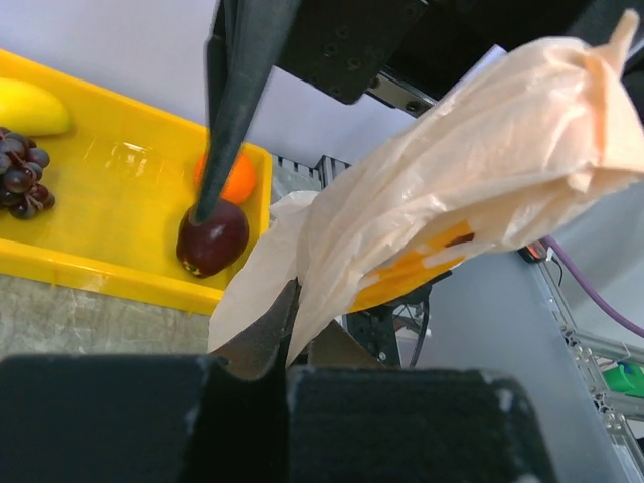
<question>How far from the camera would you say point (327, 282) is (cm)?</question>
<answer>approx. 9.3 cm</answer>
<question>Tell me: point (278, 310) or point (74, 260), which is nearer the camera?</question>
<answer>point (278, 310)</answer>
<question>From where the camera is, is point (18, 205) the more distant one compared to point (84, 180)? (yes/no)</question>
<answer>no</answer>
<question>What's the depth to point (443, 158) (cm)?</question>
<answer>approx. 8.3 cm</answer>
<question>Is point (95, 212) nearer than 60 cm to the camera or not? (yes/no)</question>
<answer>yes</answer>
